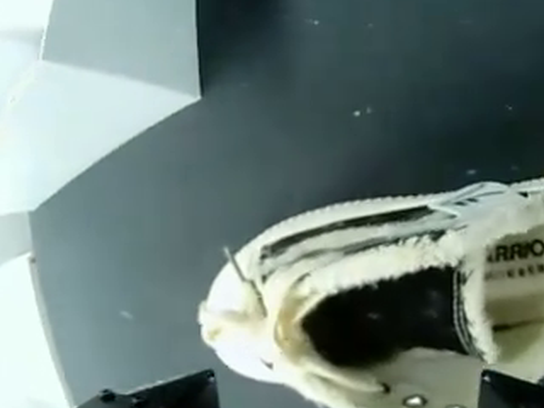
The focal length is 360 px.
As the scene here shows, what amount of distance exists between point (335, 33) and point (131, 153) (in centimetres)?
21.0

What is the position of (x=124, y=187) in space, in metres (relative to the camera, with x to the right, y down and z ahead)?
(-0.143, -0.019, 0.329)

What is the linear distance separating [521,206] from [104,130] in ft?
0.973

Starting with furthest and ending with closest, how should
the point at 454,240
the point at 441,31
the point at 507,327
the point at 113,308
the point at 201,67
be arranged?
the point at 113,308
the point at 201,67
the point at 441,31
the point at 507,327
the point at 454,240

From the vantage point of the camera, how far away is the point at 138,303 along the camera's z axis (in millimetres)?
326

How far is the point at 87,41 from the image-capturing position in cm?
18.5

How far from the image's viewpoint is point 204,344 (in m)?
0.283

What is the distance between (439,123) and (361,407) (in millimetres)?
158

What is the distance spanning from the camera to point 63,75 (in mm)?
178

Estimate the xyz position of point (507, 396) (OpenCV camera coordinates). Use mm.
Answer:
(58, 48, 67)

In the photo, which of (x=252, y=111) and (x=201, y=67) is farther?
(x=201, y=67)

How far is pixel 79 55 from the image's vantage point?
0.179m

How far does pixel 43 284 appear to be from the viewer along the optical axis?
17.98 inches

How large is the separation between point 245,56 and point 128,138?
13.8 cm

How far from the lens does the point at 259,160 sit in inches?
9.85

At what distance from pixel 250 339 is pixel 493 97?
18.7 cm

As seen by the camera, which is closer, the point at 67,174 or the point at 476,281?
the point at 476,281

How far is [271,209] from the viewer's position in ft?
0.805

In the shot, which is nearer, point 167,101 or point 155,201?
point 167,101

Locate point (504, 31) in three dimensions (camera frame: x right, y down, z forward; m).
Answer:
(0.131, -0.111, 0.166)

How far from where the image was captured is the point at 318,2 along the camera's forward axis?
0.228m

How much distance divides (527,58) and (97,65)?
0.254 metres

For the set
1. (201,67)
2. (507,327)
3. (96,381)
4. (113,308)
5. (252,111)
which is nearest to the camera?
(507,327)
